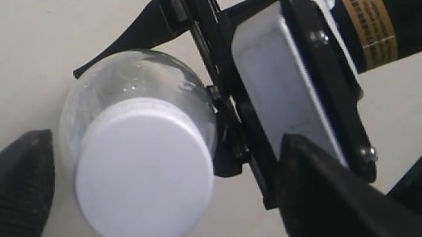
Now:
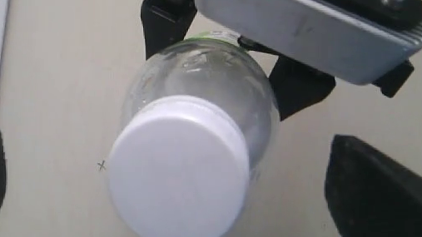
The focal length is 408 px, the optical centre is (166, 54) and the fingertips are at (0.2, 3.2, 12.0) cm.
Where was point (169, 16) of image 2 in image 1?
[168, 24]
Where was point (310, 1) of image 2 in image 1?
[321, 112]
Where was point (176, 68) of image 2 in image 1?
[169, 81]
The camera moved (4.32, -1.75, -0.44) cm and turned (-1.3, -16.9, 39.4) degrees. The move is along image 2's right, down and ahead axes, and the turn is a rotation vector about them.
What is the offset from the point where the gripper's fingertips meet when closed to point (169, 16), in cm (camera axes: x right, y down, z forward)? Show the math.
In image 1: (168, 24)
Lens distortion: small
Corrected for the turn = (168, 24) rotated by (1.3, 16.9, -39.4) degrees = (258, -21)
Shift in x = 258 - 169 = 89 px
Pixels from centre = 258 - 166 = 92 px
Depth = (focal length * move right - pixels from centre * move ahead) / shift = (408 * 4.32 - 92 * (-0.44)) / 89 = (1762.56 - (-40.48)) / 89 = 1803.04 / 89 = 20.3 cm
Right of the camera = (x - centre x) * depth / focal length = (169 - 166) * 20.3 / 408 = 0.1 cm
Down from the camera = (y - centre y) * depth / focal length = (16 - 54) * 20.3 / 408 = -1.9 cm
From the fingertips = (right, down, depth) - fingertips = (0.1, -1.9, 20.3) - (0.2, 3.2, 12.0) = (-0.1, -5.1, 8.3) cm
Would the fingertips close on that exact spot? no
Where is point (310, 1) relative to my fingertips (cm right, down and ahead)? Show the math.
In image 1: (321, 112)
Lens distortion: small
Corrected for the turn = (321, 112) rotated by (1.3, 16.9, -39.4) degrees = (470, -64)
Shift in x = 470 - 310 = 160 px
Pixels from centre = 470 - 166 = 304 px
Depth = (focal length * move right - pixels from centre * move ahead) / shift = (408 * 4.32 - 304 * (-0.44)) / 160 = (1762.56 - (-133.76)) / 160 = 1896.32 / 160 = 11.9 cm
Right of the camera = (x - centre x) * depth / focal length = (310 - 166) * 11.9 / 408 = 4.2 cm
Down from the camera = (y - centre y) * depth / focal length = (1 - 54) * 11.9 / 408 = -1.5 cm
From the fingertips = (right, down, depth) - fingertips = (4.2, -1.5, 11.9) - (0.2, 3.2, 12.0) = (4.0, -4.7, -0.1) cm
Would the fingertips close on that exact spot? no
